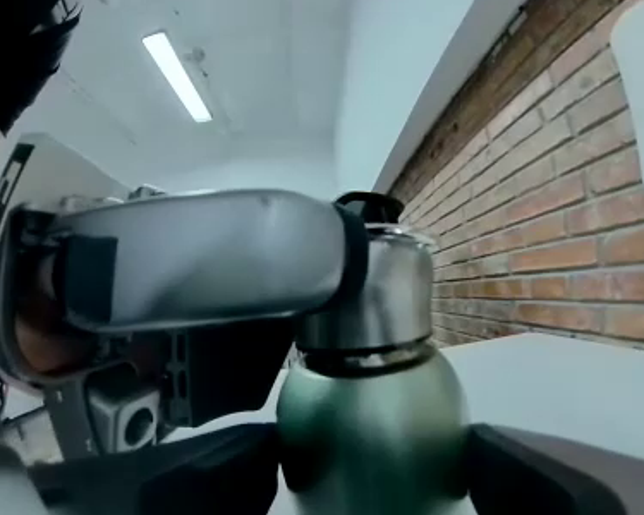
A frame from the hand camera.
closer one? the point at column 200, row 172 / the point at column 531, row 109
The point at column 531, row 109.

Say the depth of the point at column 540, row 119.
40 cm.

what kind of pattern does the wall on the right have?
it has rows of reddish-brown and tan bricks with mortar lines between them.

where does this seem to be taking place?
indoors, at a white table

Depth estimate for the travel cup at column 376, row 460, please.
7 cm.

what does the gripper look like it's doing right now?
it seems to be gripping a green bottle or flask with a silver top.

